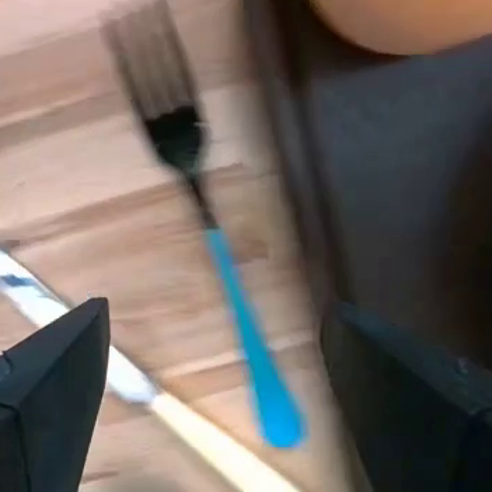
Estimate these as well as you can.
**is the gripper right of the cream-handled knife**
No.

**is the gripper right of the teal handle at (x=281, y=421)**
No.

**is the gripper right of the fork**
Yes.

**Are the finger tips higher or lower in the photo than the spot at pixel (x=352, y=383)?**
Higher.

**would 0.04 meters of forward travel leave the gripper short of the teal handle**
Yes.

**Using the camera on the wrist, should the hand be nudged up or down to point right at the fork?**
Up.

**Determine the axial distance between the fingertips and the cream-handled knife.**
0.069 meters.

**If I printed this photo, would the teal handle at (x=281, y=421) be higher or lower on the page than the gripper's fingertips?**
Lower.

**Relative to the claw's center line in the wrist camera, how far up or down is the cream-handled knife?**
Down by 0.120 meters.

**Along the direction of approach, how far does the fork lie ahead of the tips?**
0.103 meters.

